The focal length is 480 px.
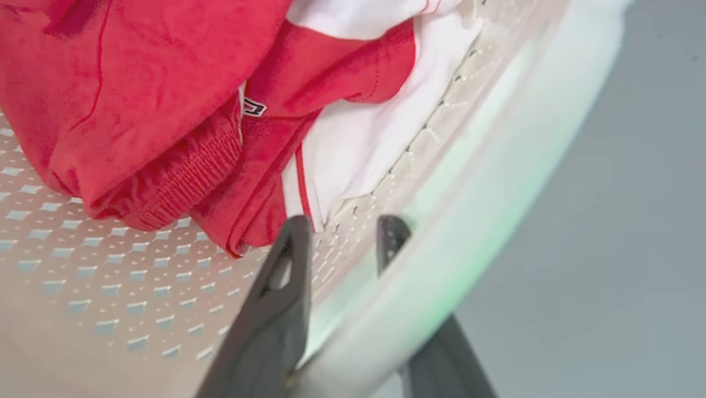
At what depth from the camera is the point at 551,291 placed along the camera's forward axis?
0.24 meters

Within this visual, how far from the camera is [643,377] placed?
237 millimetres

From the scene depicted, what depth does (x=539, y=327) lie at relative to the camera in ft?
0.78

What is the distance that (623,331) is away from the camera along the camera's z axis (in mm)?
238

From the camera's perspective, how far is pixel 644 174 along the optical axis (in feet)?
0.76
